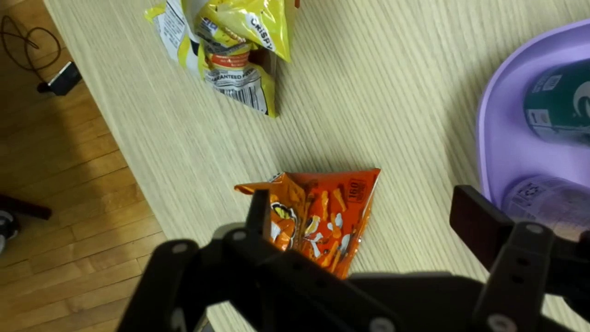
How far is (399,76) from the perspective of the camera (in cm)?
26.3

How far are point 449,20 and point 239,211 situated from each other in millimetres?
225

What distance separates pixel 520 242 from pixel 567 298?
0.033 meters

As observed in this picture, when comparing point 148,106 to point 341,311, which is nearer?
point 341,311

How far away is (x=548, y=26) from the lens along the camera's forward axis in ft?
0.809

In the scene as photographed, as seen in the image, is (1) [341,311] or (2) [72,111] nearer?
(1) [341,311]

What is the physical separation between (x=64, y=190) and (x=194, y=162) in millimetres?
1071

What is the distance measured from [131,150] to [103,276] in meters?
1.057

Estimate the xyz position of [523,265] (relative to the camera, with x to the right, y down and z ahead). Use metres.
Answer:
(0.062, 0.027, 0.092)

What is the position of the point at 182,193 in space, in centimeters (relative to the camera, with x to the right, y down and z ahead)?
(-10.1, 2.4, 29.8)

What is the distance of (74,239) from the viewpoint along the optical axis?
1.137m

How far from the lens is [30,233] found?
1.156 m

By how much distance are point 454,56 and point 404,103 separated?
5.0cm

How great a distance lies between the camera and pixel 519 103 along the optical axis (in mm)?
253

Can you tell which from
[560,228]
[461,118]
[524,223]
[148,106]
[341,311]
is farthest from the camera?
[148,106]

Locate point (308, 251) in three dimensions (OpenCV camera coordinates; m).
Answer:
(0.008, 0.061, 0.244)

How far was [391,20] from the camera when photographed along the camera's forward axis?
25.8cm

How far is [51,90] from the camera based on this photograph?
3.437 feet

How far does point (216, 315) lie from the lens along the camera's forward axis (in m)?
0.310

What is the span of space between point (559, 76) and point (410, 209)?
135 mm

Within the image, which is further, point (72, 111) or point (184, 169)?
point (72, 111)

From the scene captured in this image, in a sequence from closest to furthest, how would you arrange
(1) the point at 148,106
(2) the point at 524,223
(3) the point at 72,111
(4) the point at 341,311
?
1. (4) the point at 341,311
2. (2) the point at 524,223
3. (1) the point at 148,106
4. (3) the point at 72,111

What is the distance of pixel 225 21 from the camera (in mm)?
208
